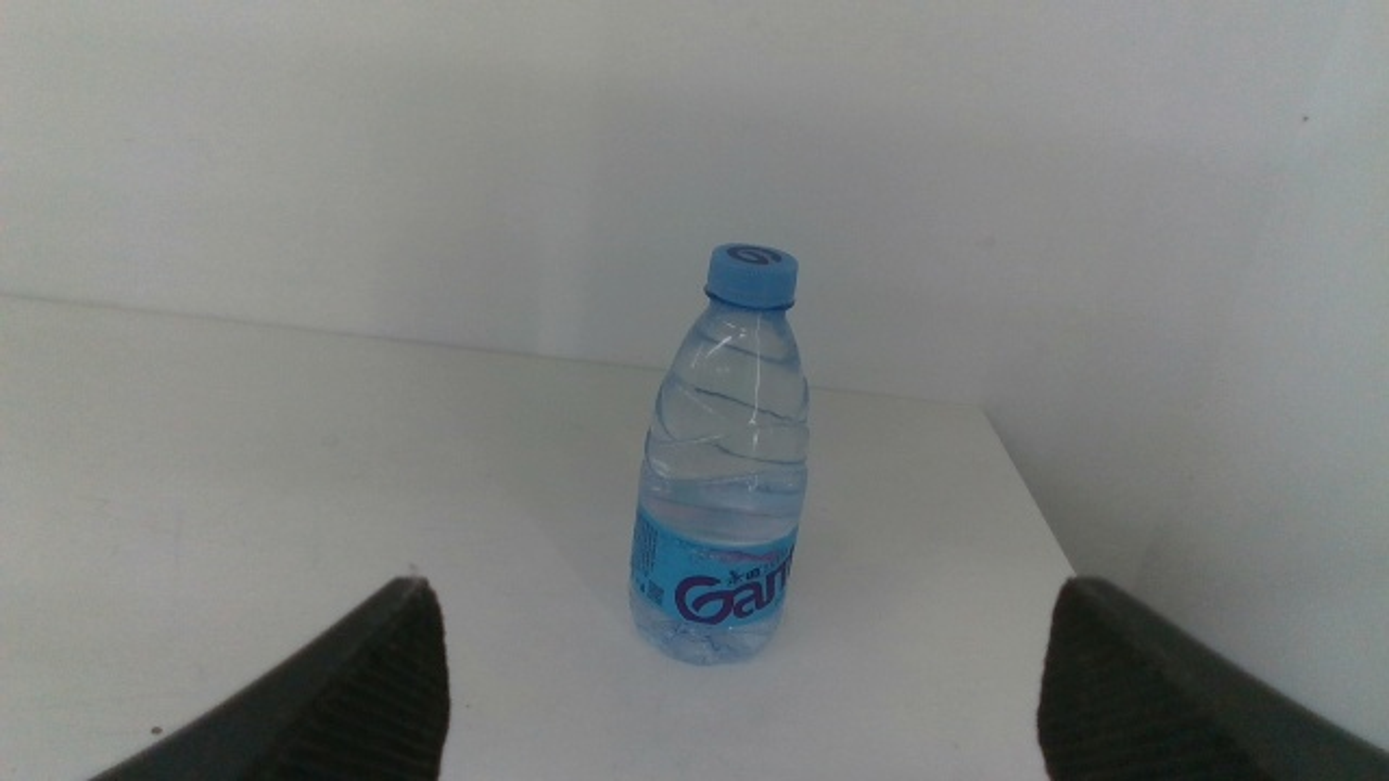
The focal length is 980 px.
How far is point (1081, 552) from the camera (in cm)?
70.8
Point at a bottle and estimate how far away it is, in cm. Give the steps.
Position in the image: (721, 500)
Edge pixels: (695, 663), (758, 249)
Span in the image = √((758 - 695)² + (663 - 249)²) = 419 px
Actual span ≈ 16.3 cm
Distance from the camera = focal length × actual span / span in the image = 980 × 16.3 / 419 = 38.1 cm
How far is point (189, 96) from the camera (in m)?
0.58
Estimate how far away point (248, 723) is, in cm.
8.3
